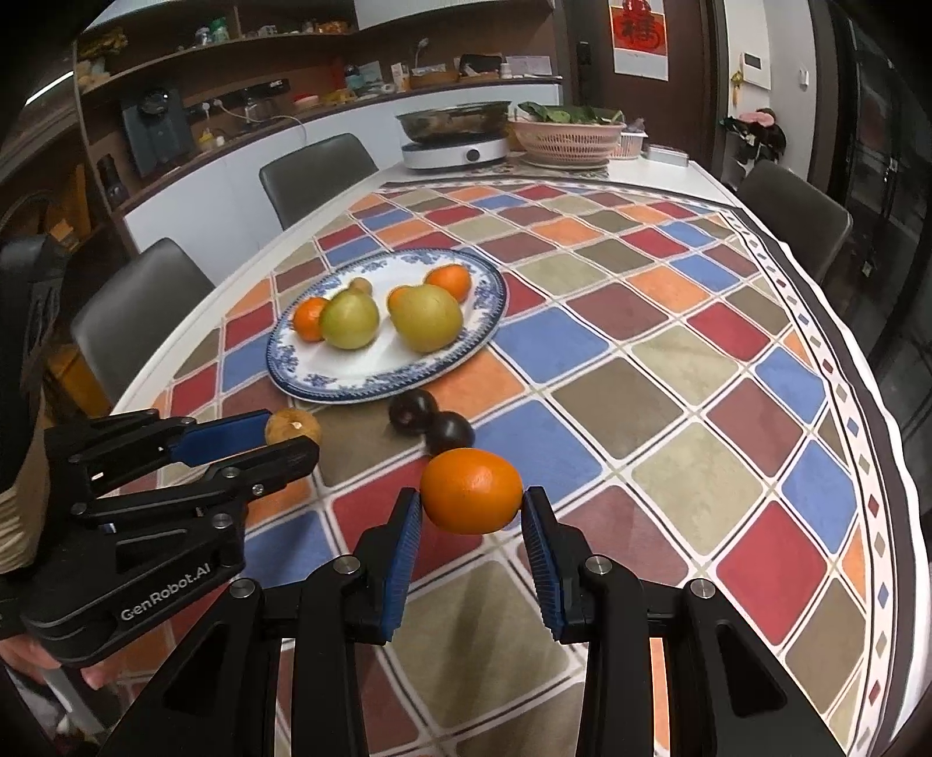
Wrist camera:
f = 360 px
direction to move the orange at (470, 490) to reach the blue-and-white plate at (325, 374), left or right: left
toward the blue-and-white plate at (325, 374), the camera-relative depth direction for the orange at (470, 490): farther
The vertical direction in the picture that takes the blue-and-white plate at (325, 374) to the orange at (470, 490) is down.
